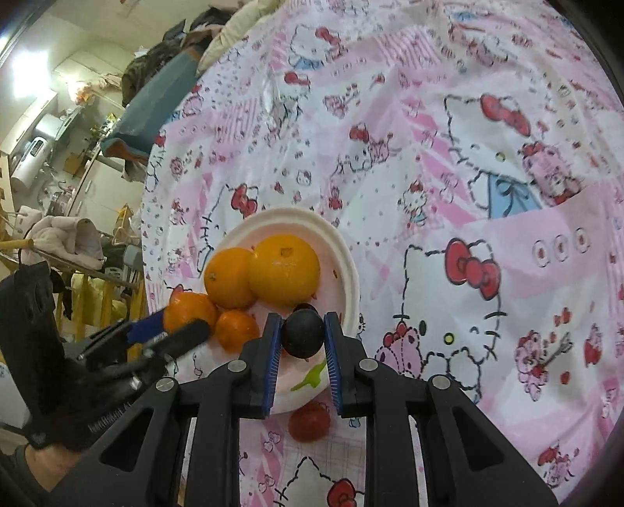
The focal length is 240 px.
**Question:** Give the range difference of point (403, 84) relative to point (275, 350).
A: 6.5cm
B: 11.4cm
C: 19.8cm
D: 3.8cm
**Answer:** B: 11.4cm

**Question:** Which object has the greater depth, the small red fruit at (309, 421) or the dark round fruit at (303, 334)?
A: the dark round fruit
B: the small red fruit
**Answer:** B: the small red fruit

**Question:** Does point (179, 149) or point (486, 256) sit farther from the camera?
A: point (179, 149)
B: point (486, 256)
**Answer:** A: point (179, 149)

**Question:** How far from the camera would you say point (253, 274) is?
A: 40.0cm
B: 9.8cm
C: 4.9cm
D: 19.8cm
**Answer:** D: 19.8cm

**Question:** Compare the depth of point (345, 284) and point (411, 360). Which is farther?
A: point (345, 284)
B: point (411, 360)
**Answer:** A: point (345, 284)

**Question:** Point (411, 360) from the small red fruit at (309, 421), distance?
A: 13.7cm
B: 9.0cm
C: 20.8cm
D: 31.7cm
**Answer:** B: 9.0cm

